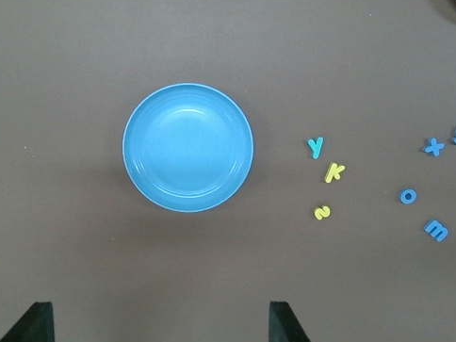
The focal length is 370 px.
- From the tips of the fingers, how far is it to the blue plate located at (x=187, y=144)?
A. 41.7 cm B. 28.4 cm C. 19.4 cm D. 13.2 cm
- A. 41.7 cm
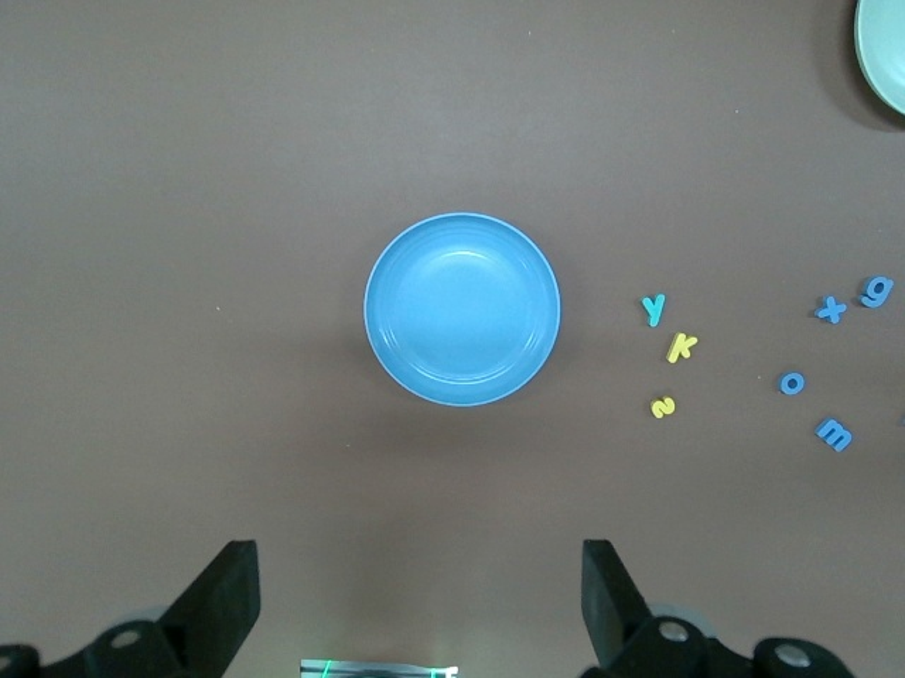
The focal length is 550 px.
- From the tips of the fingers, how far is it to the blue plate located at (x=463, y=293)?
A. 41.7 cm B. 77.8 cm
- A. 41.7 cm
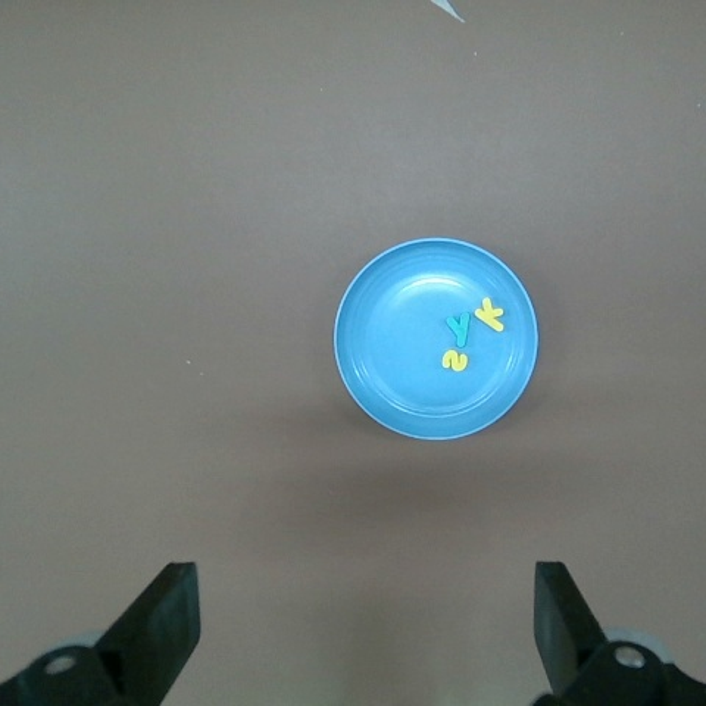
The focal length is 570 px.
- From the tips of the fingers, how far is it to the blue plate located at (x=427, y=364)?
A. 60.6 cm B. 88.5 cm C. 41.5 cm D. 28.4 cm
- C. 41.5 cm
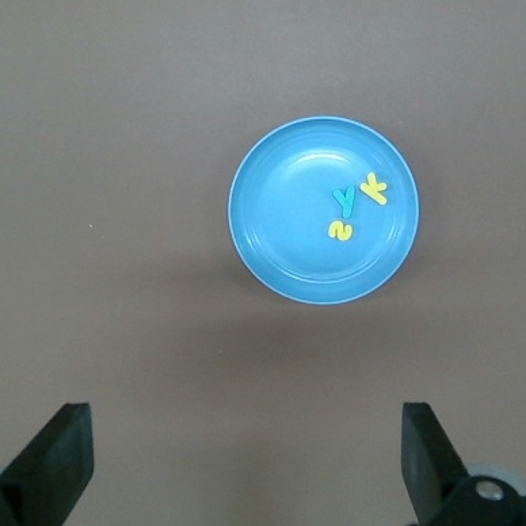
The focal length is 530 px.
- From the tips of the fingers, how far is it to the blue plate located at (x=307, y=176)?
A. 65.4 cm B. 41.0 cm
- B. 41.0 cm
